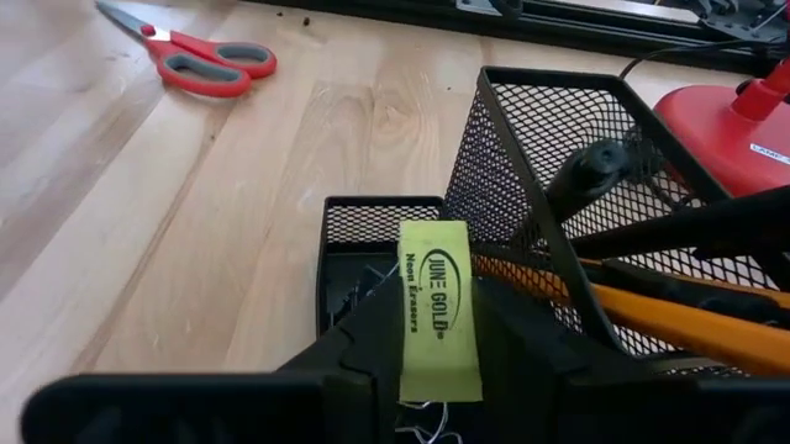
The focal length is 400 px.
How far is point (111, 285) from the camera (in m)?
0.159
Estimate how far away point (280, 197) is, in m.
0.198
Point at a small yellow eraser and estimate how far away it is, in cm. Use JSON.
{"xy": [440, 375], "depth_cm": 9.4}
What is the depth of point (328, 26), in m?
0.312
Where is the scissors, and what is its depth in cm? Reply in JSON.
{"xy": [179, 51], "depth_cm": 26.1}
